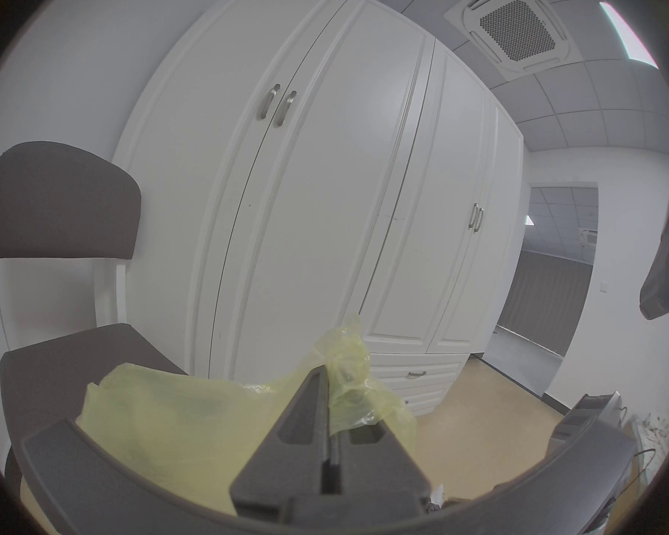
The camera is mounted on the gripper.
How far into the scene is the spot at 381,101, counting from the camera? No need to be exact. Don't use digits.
eighteen inches
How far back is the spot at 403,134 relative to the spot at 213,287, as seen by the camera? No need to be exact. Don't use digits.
three inches
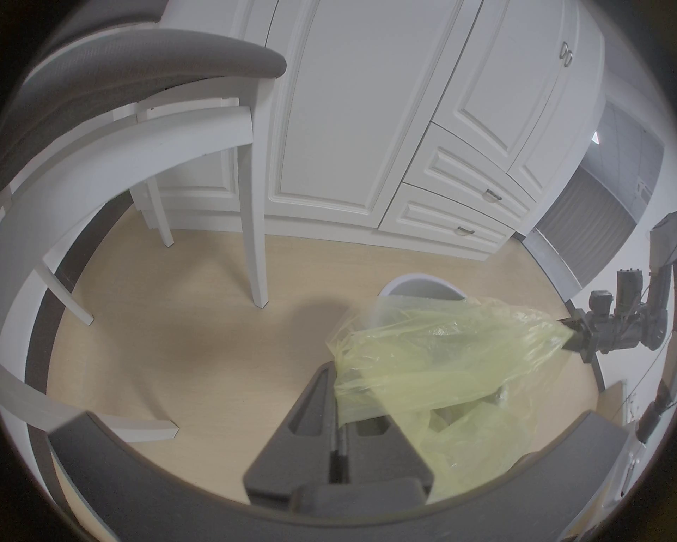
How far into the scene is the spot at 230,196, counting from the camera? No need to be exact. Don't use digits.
seventeen inches
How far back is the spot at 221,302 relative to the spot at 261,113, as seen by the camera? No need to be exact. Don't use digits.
ten inches
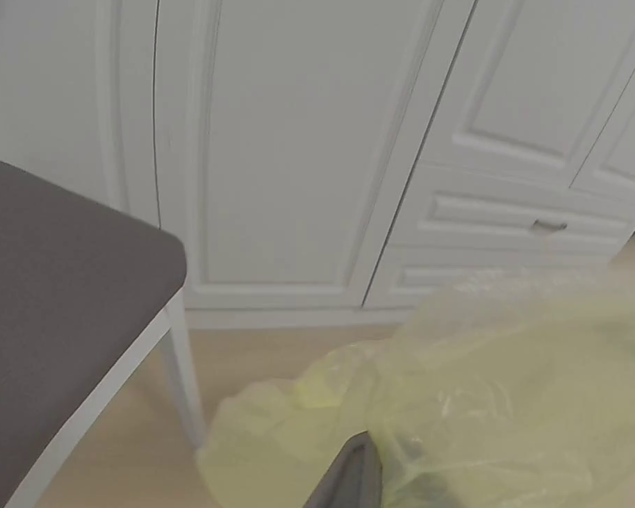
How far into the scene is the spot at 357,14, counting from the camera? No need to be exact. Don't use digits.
sixteen inches
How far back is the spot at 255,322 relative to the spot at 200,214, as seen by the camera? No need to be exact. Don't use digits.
nine inches
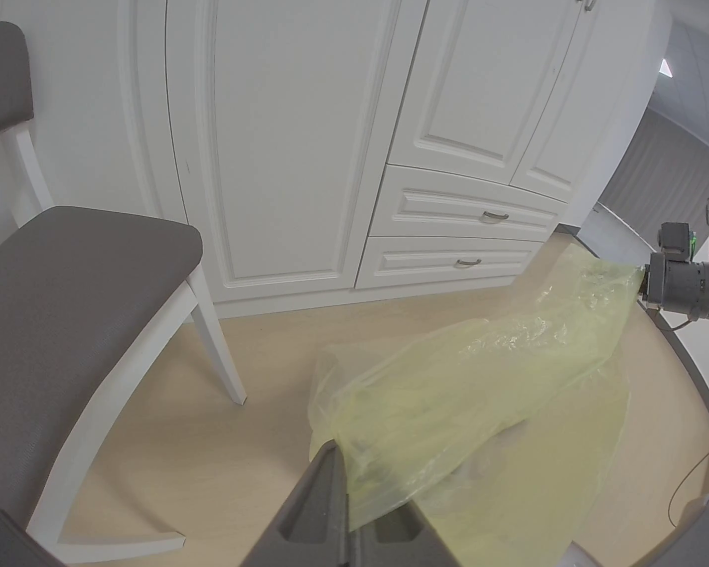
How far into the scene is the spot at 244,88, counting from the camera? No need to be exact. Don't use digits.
thirteen inches
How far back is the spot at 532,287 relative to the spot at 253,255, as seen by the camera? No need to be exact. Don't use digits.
twenty-three inches
